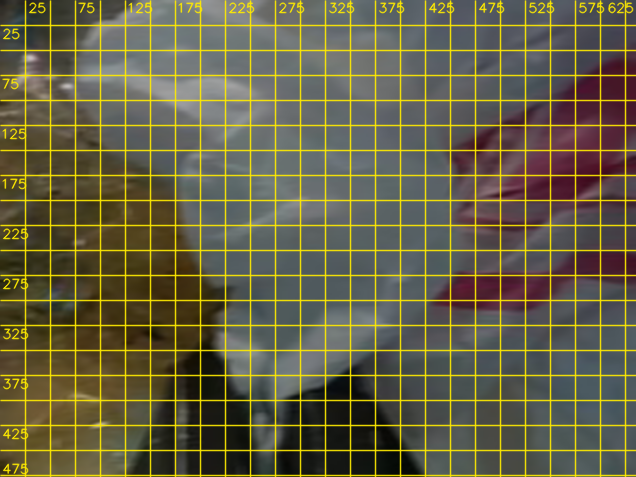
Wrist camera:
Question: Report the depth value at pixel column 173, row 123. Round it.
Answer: Approximately 9 cm

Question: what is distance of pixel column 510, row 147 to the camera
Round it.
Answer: Approximately 10 cm

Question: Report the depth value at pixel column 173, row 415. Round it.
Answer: Approximately 8 cm

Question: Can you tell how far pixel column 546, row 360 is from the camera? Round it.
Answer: Approximately 11 cm

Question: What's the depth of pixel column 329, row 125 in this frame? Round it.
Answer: Approximately 9 cm

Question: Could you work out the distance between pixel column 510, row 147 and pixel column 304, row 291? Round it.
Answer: Approximately 3 cm

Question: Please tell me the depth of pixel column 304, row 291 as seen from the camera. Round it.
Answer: Approximately 9 cm

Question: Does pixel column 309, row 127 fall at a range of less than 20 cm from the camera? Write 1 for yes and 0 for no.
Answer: 1

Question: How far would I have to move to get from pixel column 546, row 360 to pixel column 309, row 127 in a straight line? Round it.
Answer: Approximately 4 cm

